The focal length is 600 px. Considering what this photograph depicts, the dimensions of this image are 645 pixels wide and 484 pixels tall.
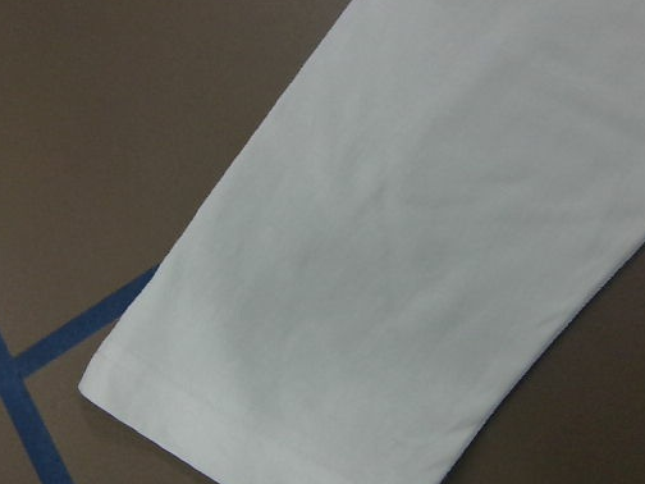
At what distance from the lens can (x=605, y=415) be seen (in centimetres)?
20.8

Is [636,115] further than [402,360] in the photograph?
Yes

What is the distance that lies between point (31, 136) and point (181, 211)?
0.256 feet

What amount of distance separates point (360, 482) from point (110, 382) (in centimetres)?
9.6

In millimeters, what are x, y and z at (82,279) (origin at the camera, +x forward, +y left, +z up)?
(232, 95, -15)

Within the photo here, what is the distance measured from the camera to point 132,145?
0.822 feet

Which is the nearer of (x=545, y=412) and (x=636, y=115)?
(x=545, y=412)

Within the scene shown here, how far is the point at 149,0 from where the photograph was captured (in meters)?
0.276

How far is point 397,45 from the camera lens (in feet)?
0.859

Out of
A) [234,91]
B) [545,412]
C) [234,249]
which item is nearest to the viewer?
[545,412]

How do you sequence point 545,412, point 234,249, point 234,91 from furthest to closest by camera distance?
1. point 234,91
2. point 234,249
3. point 545,412

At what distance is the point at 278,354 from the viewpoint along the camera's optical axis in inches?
8.62

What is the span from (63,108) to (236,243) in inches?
4.04

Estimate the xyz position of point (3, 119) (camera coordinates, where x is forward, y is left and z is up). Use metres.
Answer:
(0.258, 0.141, 0.054)

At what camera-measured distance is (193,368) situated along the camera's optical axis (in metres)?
0.218

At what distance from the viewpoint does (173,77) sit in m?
0.261

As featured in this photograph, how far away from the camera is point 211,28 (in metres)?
0.269

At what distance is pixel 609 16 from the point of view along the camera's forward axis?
0.263 metres

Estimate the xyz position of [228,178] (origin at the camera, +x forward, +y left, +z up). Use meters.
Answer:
(0.244, 0.039, 0.026)

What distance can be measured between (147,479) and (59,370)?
5.4cm

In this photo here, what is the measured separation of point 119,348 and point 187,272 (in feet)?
0.126

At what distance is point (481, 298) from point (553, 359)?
0.032 metres
